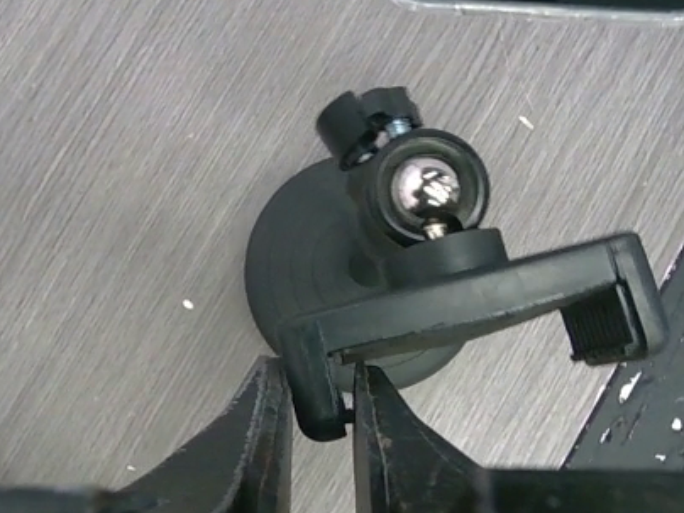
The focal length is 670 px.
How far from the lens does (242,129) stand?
32.6cm

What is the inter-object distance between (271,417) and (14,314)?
0.25 m

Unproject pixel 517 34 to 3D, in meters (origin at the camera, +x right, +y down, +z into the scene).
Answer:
(0.087, -0.110, 0.337)

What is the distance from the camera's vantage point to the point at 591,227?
0.32 m

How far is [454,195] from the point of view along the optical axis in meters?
0.14

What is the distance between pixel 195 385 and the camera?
308 mm

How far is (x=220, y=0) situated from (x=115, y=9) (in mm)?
52

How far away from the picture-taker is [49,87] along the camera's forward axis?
1.075 ft

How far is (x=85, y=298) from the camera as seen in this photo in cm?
31.3

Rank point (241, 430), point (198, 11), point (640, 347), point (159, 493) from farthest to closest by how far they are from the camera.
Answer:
point (198, 11) > point (640, 347) > point (241, 430) > point (159, 493)

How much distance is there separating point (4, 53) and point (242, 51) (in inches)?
4.63

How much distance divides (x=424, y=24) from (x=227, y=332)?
18.0 cm

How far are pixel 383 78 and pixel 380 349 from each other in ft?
0.75

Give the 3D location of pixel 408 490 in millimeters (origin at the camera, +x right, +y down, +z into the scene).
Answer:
(8, 27, 77)

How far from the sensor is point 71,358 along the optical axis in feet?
1.01

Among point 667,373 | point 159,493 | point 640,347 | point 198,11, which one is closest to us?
point 159,493

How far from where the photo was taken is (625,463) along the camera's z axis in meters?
0.31

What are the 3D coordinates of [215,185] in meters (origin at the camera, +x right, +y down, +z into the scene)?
(-0.061, -0.034, 0.322)

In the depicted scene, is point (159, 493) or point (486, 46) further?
point (486, 46)

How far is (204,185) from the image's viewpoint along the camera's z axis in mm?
322

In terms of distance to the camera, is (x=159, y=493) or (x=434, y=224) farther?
(x=434, y=224)

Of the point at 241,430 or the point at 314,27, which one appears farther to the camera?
the point at 314,27

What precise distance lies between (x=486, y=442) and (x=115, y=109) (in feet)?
0.79
